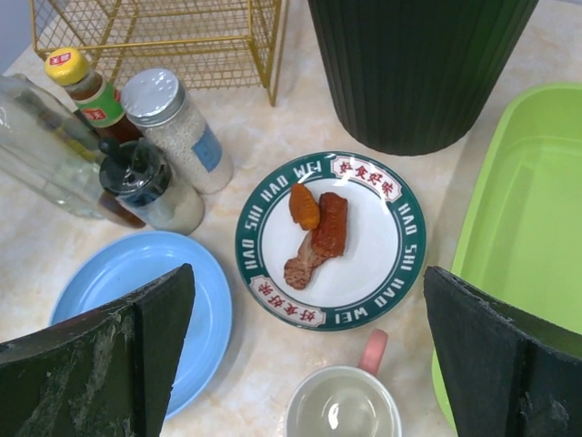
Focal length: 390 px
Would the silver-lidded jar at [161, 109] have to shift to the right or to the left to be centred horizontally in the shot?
right
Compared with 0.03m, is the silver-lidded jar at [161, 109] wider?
yes
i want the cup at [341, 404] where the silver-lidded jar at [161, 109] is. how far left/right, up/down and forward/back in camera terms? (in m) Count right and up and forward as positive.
(-0.159, +0.257, +0.007)
